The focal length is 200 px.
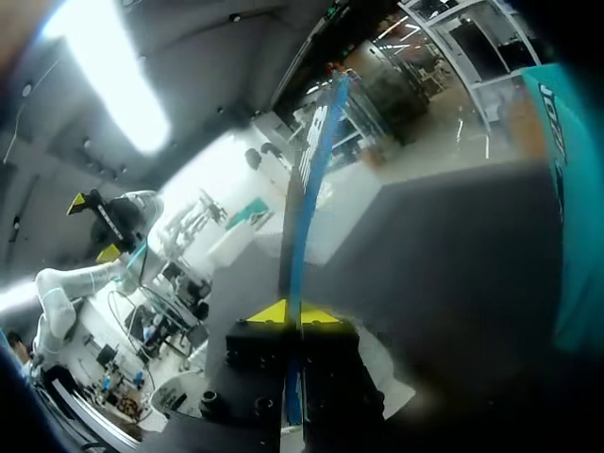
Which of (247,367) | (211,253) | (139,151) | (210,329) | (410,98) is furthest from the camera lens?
(410,98)

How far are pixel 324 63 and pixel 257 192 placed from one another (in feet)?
12.08

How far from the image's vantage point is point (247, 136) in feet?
15.22

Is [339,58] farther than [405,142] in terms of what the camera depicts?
Yes

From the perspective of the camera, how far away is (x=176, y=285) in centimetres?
344.5

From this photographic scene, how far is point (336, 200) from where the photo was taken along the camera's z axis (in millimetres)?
438

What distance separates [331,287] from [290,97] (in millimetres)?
5495

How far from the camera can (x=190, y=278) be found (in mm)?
3490

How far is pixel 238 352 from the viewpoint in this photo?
0.07 metres

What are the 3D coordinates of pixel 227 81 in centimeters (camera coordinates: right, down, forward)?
(-135.6, -292.3, 303.3)

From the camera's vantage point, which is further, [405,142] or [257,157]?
[257,157]

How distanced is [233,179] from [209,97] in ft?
6.73

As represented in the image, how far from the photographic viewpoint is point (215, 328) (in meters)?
0.54

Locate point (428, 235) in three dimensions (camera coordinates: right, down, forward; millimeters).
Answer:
(206, 12, 259)

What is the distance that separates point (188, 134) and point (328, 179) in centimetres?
488.2

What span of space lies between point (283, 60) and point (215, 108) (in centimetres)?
192.6

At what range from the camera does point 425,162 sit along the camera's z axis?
2.03m

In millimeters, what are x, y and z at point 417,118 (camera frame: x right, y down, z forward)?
(2947, -2641, 3620)

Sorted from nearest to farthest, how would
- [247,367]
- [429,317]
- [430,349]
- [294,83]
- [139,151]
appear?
[247,367] → [430,349] → [429,317] → [139,151] → [294,83]

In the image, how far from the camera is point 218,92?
10.762 ft

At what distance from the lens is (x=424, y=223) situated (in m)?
0.29

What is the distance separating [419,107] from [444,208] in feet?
15.76
